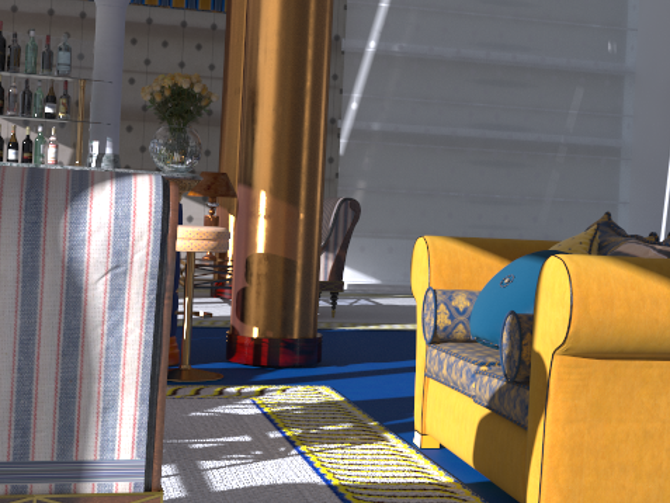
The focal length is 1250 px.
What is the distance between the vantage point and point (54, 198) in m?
2.51

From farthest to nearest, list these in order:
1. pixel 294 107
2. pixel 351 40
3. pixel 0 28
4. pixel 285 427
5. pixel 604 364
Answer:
pixel 351 40 > pixel 0 28 > pixel 294 107 > pixel 285 427 > pixel 604 364

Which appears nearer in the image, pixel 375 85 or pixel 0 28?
pixel 0 28

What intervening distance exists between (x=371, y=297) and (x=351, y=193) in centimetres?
140

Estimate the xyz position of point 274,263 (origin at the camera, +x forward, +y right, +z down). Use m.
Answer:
(7.05, -0.33, 0.06)

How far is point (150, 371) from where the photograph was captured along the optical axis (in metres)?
2.65

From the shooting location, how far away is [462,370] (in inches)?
171

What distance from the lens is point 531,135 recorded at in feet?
45.4

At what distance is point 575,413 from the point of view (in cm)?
354

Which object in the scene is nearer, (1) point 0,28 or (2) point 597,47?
(1) point 0,28

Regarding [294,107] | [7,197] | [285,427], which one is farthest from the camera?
[294,107]

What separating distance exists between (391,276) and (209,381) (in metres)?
7.19

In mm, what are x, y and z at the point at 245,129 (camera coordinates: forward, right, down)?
(7144, -506, -692)

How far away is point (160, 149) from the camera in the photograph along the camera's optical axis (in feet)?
22.7

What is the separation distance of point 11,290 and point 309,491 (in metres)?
1.80

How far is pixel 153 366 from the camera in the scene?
2652mm

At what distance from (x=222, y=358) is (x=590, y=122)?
7749 millimetres

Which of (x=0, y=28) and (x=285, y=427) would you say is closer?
(x=285, y=427)

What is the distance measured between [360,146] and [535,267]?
9280 millimetres

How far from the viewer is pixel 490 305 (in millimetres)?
4267

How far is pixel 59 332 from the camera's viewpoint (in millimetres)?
2589

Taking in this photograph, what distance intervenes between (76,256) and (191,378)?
3.99 meters

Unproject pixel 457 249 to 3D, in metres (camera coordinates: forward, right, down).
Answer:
(4.93, 0.48, -0.01)
